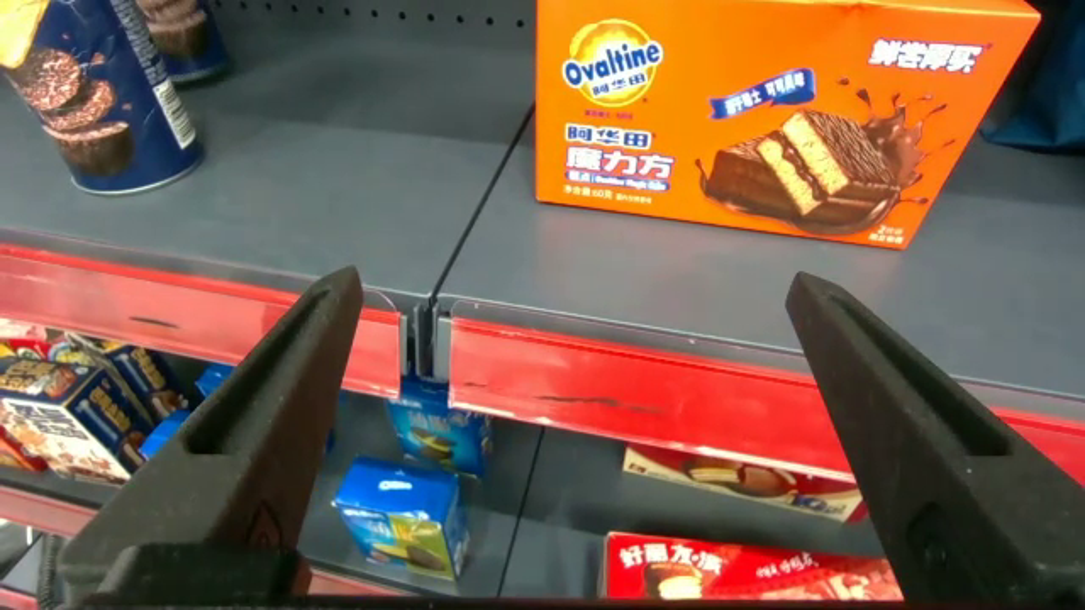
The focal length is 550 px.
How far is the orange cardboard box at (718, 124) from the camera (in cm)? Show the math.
Physical size ≈ 18.6 cm
Edge pixels: (538, 124), (977, 124)
Size in the image = 977 − 538 = 439 px
Depth = focal length × physical size / size in the image = 550 × 18.6 / 439 = 23.3 cm
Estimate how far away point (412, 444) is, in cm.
61.5
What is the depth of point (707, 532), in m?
0.582
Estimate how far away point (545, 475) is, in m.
0.632
